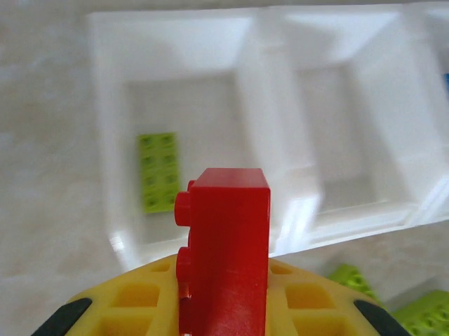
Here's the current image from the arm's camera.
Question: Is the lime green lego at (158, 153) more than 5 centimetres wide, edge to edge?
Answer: No

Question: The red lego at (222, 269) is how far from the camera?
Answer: Around 7.0 centimetres

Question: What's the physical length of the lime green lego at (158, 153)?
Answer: Around 6.3 centimetres

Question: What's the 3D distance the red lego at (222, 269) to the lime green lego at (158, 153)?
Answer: Around 16.4 centimetres

